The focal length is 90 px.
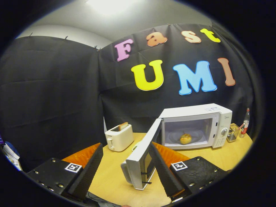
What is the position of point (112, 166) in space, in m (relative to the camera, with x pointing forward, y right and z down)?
(0.359, -0.118, 0.370)

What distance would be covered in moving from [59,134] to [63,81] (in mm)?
534

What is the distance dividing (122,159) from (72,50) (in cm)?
121.6

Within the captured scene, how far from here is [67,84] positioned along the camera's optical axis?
2.152 ft

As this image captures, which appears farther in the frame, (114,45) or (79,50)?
(114,45)

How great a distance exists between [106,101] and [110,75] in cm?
33.2

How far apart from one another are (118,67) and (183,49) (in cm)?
70.1

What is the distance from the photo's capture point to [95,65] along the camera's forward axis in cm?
94.4

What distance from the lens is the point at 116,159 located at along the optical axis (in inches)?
17.17

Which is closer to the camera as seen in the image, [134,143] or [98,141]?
[134,143]

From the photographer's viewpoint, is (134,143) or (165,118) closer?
(165,118)

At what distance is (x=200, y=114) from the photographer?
0.37 meters

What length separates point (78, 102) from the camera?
29.11 inches

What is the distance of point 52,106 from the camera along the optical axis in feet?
1.71

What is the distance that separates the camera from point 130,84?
0.89m

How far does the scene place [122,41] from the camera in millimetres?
886

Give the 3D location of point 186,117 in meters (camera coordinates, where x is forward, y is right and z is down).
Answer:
(0.402, 0.231, 0.072)
